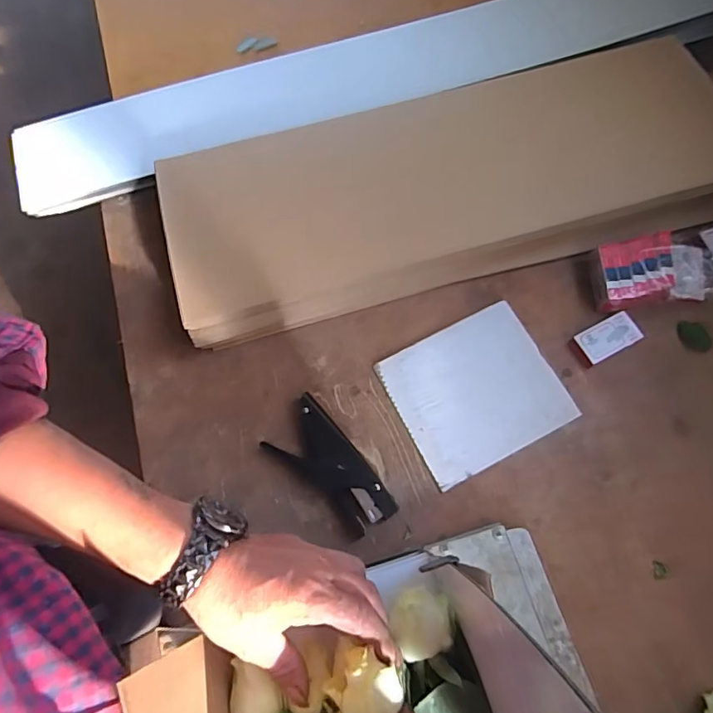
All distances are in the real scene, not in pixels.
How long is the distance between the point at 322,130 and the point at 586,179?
0.993 ft

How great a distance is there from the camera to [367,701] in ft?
1.095

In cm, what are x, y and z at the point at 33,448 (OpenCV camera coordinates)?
(-19.7, 5.6, 31.5)

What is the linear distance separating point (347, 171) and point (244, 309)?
0.206m

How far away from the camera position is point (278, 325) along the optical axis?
57.6cm

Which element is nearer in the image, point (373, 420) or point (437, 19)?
point (373, 420)

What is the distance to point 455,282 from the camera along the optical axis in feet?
1.981

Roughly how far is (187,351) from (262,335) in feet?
0.288

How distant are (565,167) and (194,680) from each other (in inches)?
22.69

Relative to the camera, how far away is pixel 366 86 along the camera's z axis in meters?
0.709

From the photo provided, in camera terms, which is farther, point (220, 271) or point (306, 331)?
point (306, 331)

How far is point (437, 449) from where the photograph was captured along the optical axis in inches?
21.50

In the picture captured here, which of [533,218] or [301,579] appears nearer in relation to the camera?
[301,579]

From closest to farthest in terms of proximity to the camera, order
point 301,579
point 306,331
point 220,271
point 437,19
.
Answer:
1. point 301,579
2. point 220,271
3. point 306,331
4. point 437,19

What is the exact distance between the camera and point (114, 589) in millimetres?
458

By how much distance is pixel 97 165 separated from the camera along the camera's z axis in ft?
2.043

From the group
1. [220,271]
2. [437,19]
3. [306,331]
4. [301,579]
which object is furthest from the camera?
[437,19]

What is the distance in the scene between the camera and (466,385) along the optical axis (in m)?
0.570

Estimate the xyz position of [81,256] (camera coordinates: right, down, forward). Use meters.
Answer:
(-0.805, -0.294, 1.488)

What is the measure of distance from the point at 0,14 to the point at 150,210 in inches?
62.32

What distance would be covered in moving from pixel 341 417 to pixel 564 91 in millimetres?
454

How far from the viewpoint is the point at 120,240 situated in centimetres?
64.0

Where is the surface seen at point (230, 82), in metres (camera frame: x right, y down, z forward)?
(-0.166, -0.360, 0.658)
